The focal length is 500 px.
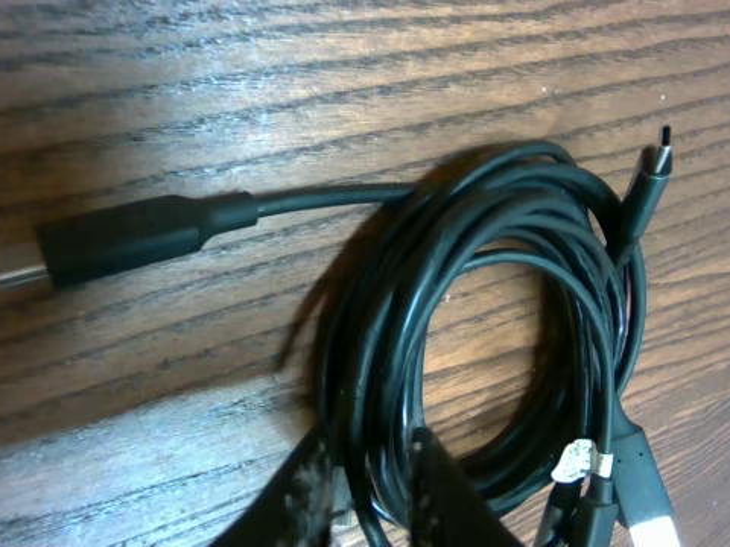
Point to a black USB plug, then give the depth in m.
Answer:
(90, 249), 0.079 m

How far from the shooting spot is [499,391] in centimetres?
14.9

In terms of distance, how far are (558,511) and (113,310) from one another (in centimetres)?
12.2

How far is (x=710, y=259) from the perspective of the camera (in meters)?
0.192

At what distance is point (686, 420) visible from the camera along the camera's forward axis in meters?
0.215

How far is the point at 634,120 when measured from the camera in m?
0.150

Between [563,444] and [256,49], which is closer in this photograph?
[256,49]

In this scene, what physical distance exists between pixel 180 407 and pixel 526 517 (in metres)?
0.133

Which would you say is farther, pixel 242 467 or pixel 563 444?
pixel 563 444

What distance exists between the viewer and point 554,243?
0.398 ft

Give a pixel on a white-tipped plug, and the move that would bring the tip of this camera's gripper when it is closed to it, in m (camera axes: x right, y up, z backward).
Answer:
(651, 515), offset (0.076, -0.032, -0.035)

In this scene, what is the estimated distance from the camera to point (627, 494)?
0.430ft

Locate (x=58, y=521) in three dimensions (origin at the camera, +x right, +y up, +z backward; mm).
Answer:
(-60, -48, -97)

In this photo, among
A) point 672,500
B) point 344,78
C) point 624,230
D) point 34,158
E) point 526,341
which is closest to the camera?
point 34,158

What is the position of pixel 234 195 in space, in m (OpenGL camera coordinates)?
(-0.025, 0.015, -0.095)

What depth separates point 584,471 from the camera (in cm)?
13.1

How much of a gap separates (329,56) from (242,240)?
0.135 feet

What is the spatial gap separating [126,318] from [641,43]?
0.511 feet

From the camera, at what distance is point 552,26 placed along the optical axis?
0.412 feet

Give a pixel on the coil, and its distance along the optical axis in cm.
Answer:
[501, 304], 14.0 cm
